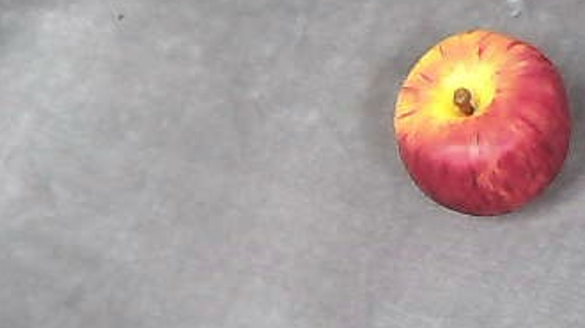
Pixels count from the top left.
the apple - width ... 0.068 m.
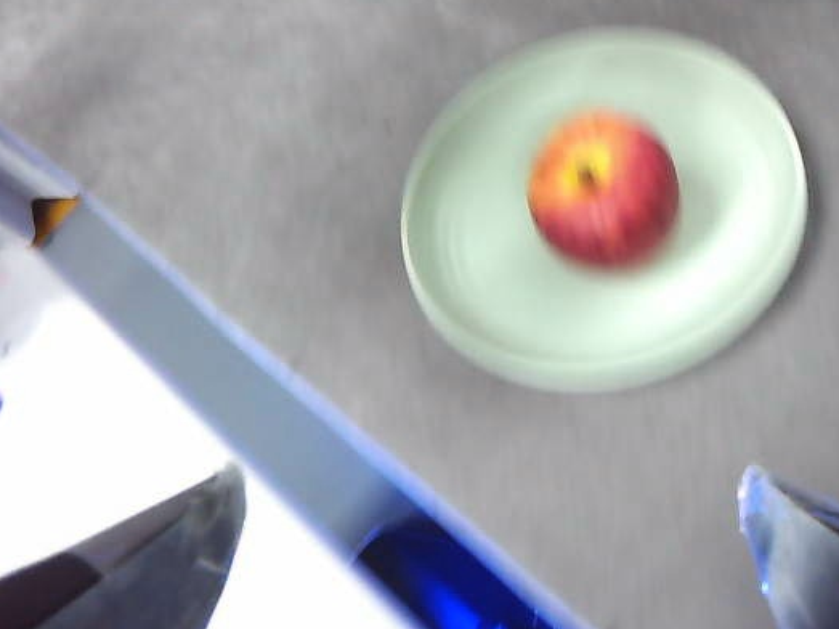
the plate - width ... 0.203 m.
